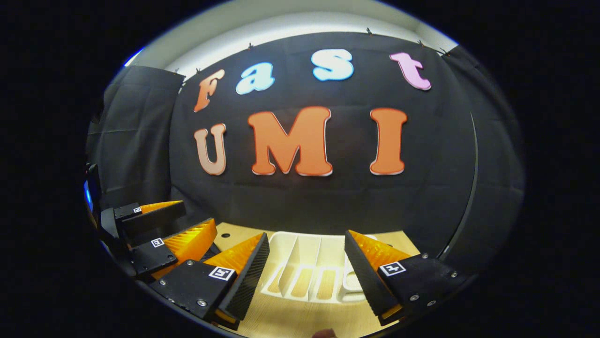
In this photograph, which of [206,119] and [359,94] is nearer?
[359,94]

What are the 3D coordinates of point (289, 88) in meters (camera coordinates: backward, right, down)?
(-0.539, -0.050, -0.402)

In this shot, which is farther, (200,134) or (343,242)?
(200,134)

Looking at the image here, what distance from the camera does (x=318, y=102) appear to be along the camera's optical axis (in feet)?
1.729

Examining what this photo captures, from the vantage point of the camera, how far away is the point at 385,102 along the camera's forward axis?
46.7 cm

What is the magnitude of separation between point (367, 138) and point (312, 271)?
1.927ft

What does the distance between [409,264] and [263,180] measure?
65.3cm

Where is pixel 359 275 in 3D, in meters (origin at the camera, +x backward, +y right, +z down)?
(-0.085, 0.046, 0.090)

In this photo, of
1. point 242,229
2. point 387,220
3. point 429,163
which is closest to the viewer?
point 429,163

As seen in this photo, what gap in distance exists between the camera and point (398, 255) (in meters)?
0.082

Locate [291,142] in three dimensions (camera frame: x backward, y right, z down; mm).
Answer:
(-585, -38, -136)

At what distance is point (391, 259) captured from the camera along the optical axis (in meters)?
0.079

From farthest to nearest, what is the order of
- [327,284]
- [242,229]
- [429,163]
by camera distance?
1. [242,229]
2. [429,163]
3. [327,284]

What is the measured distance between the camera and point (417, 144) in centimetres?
47.7

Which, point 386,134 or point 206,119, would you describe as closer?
point 386,134

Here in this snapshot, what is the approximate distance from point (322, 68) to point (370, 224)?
0.823m

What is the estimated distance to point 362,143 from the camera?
20.85 inches

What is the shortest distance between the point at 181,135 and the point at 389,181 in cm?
121.3

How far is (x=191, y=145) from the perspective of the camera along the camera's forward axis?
2.368 feet

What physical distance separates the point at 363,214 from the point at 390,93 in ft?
1.991

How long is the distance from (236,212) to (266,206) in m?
0.217

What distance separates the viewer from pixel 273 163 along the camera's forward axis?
62.8 centimetres

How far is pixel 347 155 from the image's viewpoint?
1.818 feet
